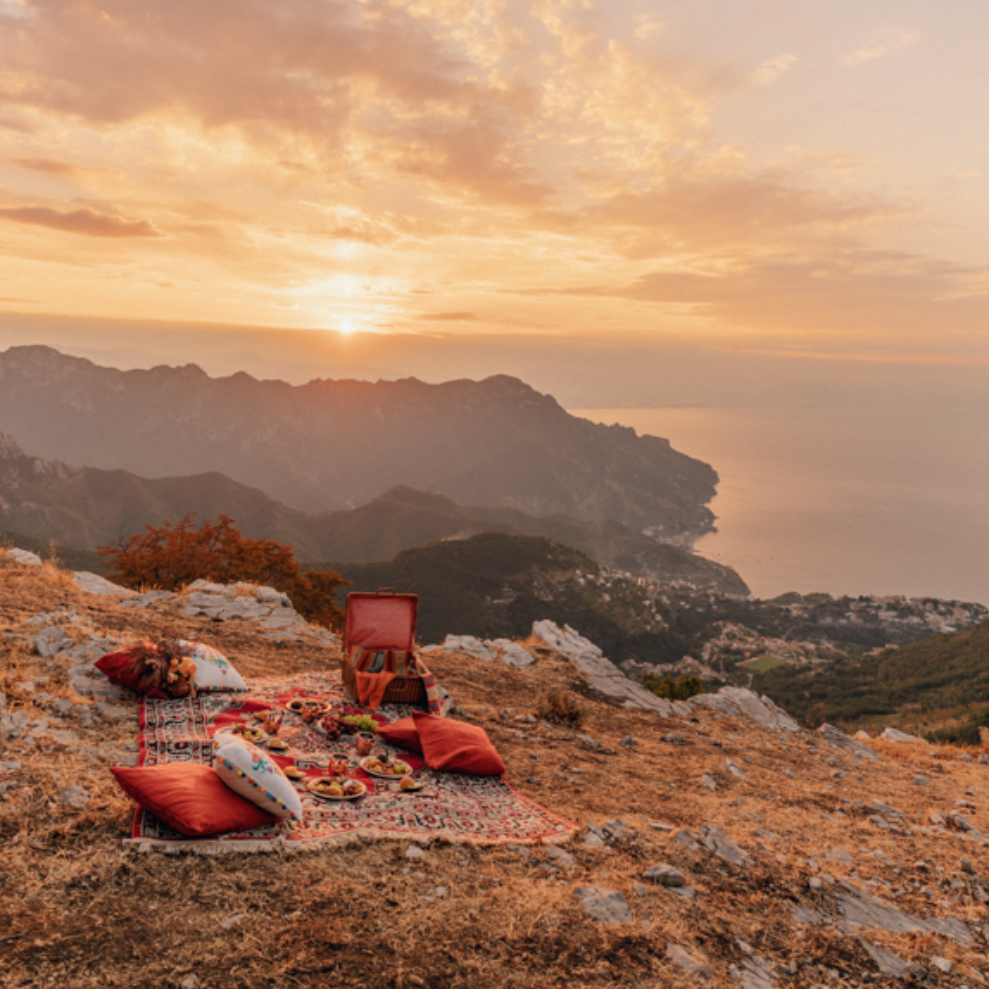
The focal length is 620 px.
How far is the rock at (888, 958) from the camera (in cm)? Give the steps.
Edge pixels: (859, 941), (910, 971)
True span ≈ 41.7 cm
Apparent span = √((910 - 859)² + (971 - 941)²) = 59 px
Distance from the camera = focal length × true span / apparent span = 620 × 41.7 / 59 = 438.2 cm
